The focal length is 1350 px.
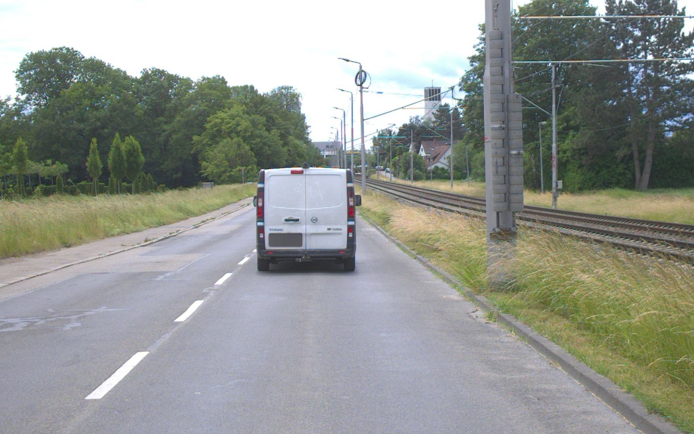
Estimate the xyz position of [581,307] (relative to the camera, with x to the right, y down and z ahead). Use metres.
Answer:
(2.35, 0.90, 13.53)

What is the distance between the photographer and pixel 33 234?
109 feet

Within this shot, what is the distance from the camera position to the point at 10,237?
3261 centimetres

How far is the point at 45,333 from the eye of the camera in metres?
15.5

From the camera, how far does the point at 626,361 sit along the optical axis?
37.8ft

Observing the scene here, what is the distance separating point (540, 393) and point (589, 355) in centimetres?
153

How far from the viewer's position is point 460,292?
68.0ft

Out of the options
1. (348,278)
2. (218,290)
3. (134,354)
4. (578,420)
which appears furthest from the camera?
(348,278)

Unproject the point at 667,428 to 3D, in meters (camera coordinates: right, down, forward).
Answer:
(1.98, 1.30, 8.38)

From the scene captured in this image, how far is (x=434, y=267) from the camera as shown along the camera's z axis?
27.4 metres

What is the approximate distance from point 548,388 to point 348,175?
13.6 metres

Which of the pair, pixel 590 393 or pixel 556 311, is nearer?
pixel 590 393

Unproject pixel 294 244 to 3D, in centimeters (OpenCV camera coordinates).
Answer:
(-93, 50, 2400)

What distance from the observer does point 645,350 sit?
11.0 m

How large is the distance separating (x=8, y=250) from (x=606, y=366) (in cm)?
2265

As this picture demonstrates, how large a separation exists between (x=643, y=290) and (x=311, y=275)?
15470mm

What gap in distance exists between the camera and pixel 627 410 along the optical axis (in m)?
9.18

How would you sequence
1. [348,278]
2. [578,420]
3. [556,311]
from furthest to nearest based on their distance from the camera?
[348,278]
[556,311]
[578,420]

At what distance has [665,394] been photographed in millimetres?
9638

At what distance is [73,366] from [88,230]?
29692 millimetres

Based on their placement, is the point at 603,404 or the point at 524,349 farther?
the point at 524,349

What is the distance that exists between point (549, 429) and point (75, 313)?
10.3m

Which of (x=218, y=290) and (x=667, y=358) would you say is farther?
(x=218, y=290)
